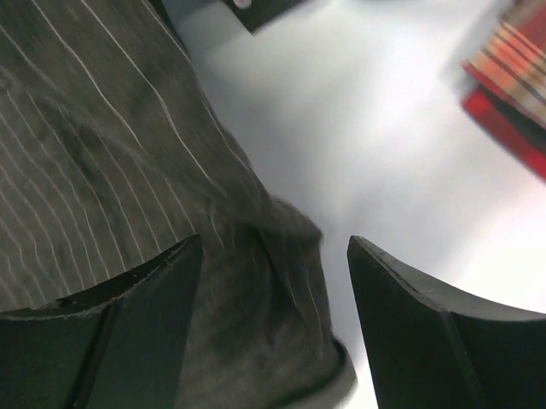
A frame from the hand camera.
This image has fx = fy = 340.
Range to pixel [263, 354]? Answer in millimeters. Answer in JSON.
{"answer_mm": 193}
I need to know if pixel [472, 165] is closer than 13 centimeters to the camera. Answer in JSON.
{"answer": false}
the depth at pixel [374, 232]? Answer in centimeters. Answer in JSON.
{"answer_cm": 21.9}
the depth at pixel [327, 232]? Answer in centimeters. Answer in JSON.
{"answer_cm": 22.0}
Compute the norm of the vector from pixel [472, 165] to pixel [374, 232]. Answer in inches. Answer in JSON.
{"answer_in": 3.1}
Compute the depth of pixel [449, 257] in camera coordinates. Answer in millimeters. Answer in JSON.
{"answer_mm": 216}
